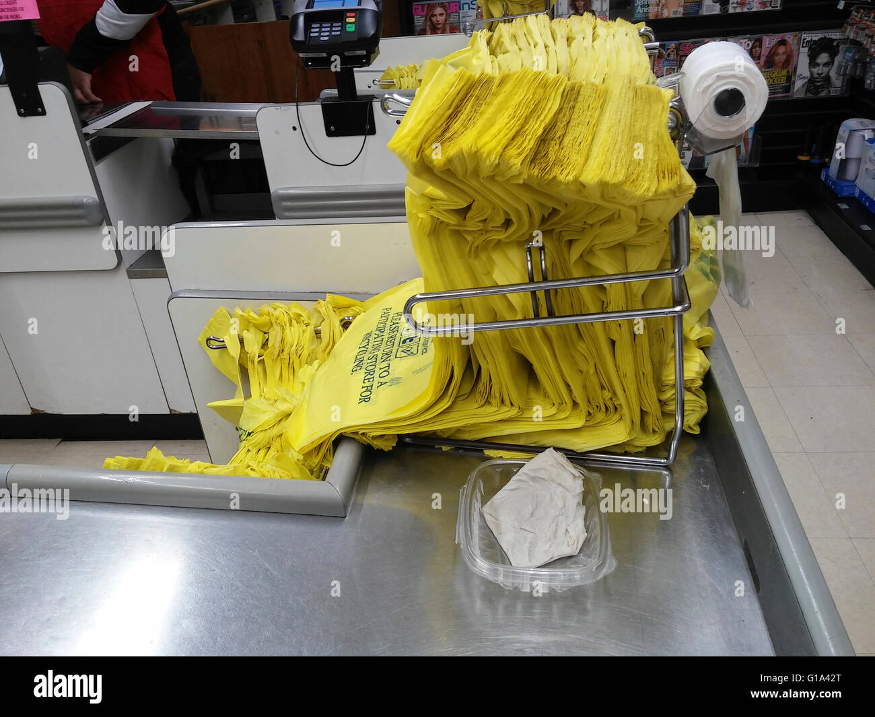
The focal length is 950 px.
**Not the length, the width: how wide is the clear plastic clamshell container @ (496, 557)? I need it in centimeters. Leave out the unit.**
12.7

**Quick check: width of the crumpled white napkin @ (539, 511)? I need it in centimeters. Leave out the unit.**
9.2

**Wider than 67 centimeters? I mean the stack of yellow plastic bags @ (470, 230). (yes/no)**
no

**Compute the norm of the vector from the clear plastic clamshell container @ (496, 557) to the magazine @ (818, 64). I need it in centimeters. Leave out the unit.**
261.7

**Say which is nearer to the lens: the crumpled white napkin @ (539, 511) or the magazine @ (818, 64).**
crumpled white napkin

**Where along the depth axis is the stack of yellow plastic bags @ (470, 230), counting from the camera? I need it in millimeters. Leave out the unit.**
849

